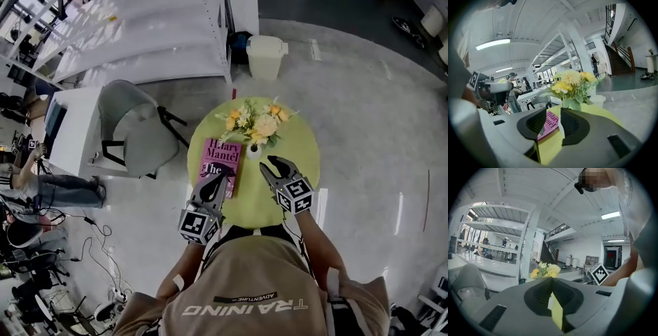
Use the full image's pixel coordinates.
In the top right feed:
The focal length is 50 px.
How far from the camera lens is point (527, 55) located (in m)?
3.01

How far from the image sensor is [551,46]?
119.3 cm

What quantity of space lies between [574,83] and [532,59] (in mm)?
3924

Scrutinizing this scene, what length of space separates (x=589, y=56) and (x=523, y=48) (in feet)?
21.69

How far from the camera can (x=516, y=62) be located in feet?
9.77

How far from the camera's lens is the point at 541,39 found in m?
1.88

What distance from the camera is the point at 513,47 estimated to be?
1659 millimetres

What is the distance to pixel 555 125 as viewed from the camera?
232 millimetres

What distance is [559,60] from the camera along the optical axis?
56.25 inches

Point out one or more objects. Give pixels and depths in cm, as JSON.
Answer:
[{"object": "flowers", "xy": [571, 85], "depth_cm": 14.7}]

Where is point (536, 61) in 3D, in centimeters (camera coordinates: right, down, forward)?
(-71.7, -93.1, 201.8)

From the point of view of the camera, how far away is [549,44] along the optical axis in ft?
3.60

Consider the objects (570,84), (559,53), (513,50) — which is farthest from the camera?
(513,50)

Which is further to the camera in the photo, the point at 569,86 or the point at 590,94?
the point at 590,94

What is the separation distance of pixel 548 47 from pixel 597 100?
5.647 feet

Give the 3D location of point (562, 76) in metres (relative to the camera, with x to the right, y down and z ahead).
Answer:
(0.030, -0.021, 0.161)

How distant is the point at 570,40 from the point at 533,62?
1581 millimetres

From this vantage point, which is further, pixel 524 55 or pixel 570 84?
pixel 524 55
